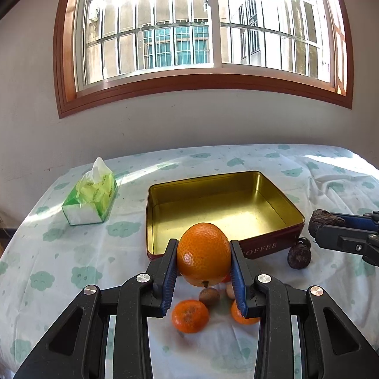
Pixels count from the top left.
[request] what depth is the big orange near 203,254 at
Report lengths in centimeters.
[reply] Approximately 9.3 centimeters.
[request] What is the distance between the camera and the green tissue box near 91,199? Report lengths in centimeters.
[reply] Approximately 32.1 centimeters.
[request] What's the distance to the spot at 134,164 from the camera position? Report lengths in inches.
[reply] Approximately 22.6 inches.
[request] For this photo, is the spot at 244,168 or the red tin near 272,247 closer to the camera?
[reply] The red tin near 272,247.
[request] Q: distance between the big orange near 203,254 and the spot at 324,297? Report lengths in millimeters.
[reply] Approximately 67 millimeters.
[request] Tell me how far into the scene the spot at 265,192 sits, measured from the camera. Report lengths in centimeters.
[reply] Approximately 35.6 centimeters.
